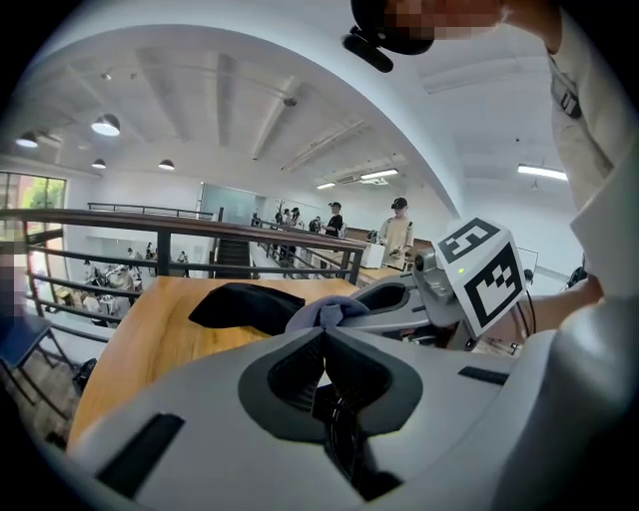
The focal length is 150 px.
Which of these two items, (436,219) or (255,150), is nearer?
(436,219)

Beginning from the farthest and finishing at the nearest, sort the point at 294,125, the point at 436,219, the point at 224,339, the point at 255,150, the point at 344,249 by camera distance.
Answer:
the point at 255,150, the point at 436,219, the point at 294,125, the point at 344,249, the point at 224,339

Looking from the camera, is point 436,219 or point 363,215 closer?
point 436,219

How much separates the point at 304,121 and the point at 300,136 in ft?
2.267

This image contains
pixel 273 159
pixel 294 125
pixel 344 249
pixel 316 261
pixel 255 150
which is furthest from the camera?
pixel 273 159

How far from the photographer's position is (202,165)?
13.544ft

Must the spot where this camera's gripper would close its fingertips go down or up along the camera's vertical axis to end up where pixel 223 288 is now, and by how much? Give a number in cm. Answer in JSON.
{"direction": "down", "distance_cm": 3.5}

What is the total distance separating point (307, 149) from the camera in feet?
13.223

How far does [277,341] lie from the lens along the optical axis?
0.261 feet

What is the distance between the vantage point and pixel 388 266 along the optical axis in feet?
6.167

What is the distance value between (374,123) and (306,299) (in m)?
1.578

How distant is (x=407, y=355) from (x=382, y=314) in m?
0.079

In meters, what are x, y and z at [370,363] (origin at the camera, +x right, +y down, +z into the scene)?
(0.026, 0.056, 0.064)

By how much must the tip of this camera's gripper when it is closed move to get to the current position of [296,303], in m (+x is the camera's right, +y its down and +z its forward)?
(-0.093, 0.121, 0.399)

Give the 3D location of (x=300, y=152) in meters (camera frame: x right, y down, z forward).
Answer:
(-0.672, -3.391, 4.415)

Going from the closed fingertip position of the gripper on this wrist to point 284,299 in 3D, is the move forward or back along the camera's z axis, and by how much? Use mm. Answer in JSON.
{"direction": "forward", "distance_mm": 388}

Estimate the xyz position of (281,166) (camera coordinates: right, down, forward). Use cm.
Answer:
(-161.3, -363.1, 557.9)

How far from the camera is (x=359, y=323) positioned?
0.138 metres

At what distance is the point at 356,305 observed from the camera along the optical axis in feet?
0.492

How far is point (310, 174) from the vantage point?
5.850 m

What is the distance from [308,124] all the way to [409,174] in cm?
306.8

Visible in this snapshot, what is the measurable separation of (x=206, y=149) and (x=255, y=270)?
6.101m

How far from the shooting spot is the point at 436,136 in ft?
5.049

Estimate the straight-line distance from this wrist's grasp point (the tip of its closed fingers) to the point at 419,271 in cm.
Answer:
11.6

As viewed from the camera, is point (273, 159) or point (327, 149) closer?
point (327, 149)

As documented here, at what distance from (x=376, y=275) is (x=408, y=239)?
785 millimetres

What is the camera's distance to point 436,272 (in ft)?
0.423
